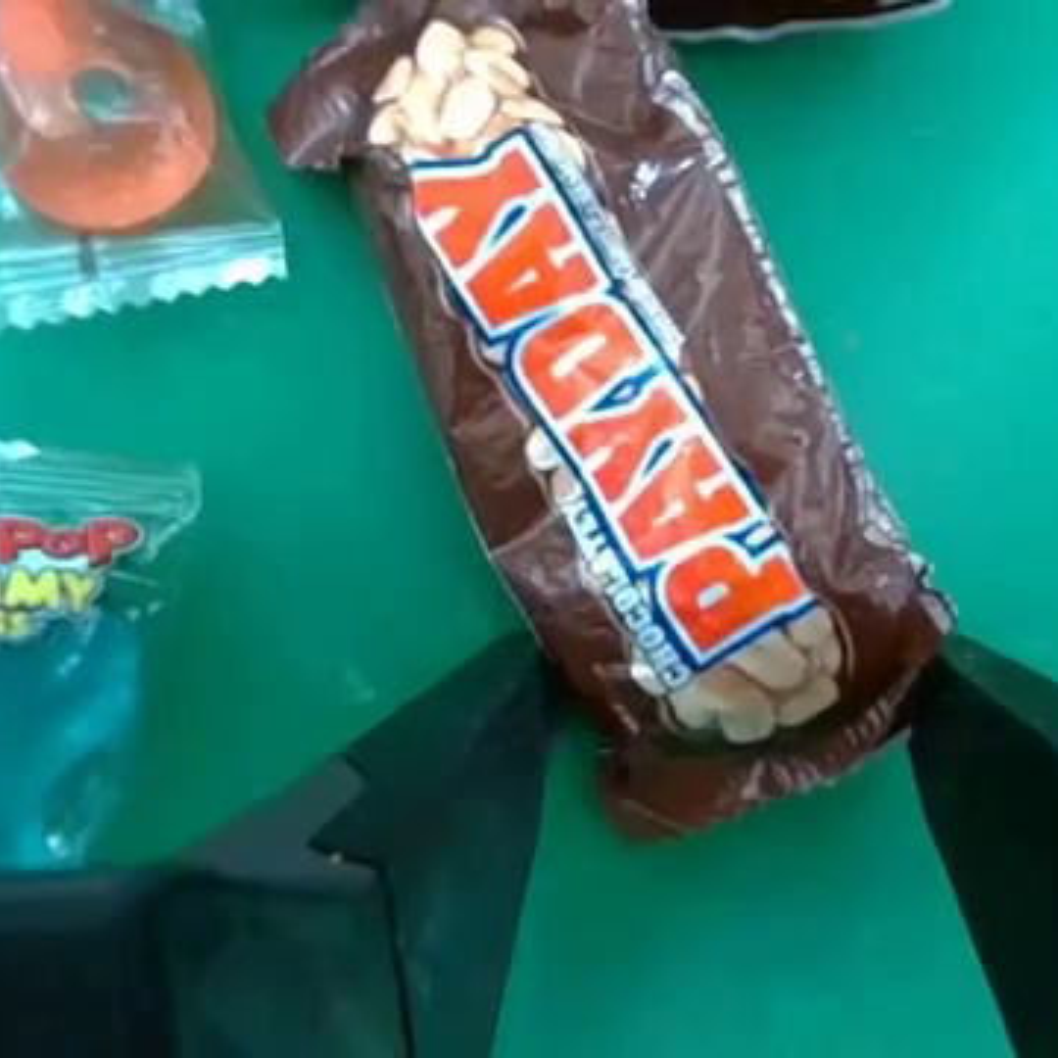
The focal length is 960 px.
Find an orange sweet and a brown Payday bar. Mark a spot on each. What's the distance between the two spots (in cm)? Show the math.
Orange sweet: pixel (86, 148), depth: about 9.9 cm
Brown Payday bar: pixel (624, 442), depth: about 9.0 cm
Gap in the image plane: about 6.4 cm
Depth gap = 9.9 - 9.0 = 0.9 cm
Straight-line distance = sqrt(gap in the image plane^2 + depth gap^2) = sqrt(6.4^2 + 0.9^2) = 6.5 cm
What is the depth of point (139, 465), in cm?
9.9
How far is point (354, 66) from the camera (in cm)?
9.6
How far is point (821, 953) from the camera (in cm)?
10.8
